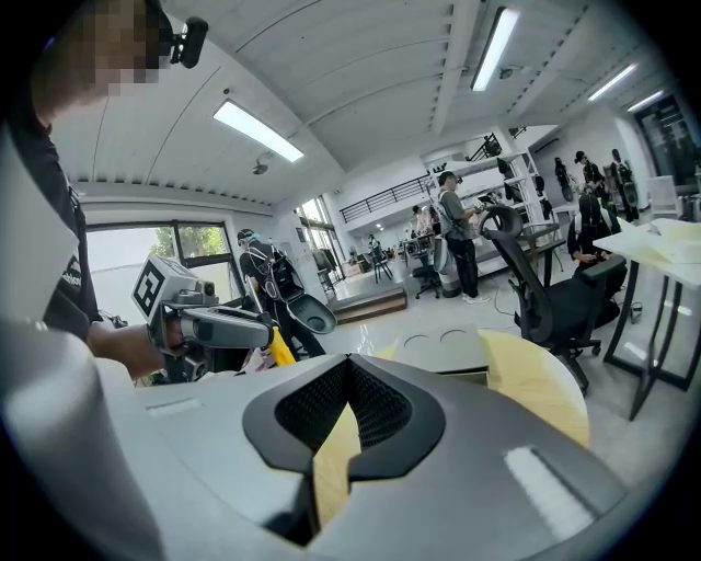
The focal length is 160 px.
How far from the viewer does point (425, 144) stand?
2524mm

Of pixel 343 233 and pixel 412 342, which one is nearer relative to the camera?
pixel 412 342

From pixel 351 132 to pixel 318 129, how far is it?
54.5 centimetres

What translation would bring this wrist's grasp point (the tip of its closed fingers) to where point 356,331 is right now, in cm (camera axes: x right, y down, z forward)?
(10.3, 82.9, 242.3)

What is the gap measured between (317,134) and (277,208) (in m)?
2.15

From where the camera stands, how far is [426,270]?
2.71 m

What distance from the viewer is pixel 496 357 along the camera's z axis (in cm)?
31.2

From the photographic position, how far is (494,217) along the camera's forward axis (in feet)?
2.25

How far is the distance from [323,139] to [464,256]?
257.2cm

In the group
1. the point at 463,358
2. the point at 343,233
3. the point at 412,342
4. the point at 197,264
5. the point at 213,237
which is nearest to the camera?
the point at 463,358

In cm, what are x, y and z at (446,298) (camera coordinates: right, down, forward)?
(149.7, 35.8, 235.7)

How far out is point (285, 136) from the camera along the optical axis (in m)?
1.65

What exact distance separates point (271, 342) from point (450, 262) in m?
2.62

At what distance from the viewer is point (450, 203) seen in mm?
1690

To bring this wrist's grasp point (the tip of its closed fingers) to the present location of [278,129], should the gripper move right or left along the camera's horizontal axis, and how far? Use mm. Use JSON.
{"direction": "left", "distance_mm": 838}

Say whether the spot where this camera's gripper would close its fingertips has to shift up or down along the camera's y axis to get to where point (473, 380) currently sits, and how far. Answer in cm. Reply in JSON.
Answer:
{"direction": "down", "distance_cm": 17.8}

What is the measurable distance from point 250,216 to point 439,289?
3.89 meters

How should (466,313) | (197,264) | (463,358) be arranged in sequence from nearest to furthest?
(463,358)
(466,313)
(197,264)

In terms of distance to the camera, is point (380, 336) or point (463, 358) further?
point (380, 336)

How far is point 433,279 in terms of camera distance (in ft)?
8.98

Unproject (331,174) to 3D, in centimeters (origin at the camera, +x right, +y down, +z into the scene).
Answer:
(-38.5, -203.5, 301.8)

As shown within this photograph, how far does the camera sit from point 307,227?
4.79m

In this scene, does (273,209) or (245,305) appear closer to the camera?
(245,305)

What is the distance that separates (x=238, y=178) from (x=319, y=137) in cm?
139.5

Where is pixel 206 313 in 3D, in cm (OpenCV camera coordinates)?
(-15.4, 4.1, 14.2)

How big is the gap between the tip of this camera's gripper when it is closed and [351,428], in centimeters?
34.8

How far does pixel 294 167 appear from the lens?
2.40m
